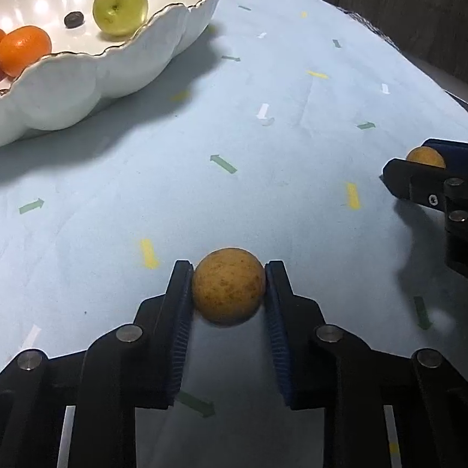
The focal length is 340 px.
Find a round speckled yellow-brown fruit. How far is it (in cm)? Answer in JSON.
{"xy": [227, 287], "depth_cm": 10.5}
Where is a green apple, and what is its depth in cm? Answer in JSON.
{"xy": [120, 8], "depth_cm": 23.0}
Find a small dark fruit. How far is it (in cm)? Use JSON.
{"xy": [74, 18], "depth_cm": 27.6}
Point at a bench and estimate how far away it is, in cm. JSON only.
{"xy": [123, 187], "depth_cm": 16.0}
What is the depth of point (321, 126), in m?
0.19
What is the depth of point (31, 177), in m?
0.16
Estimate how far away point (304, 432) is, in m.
0.09
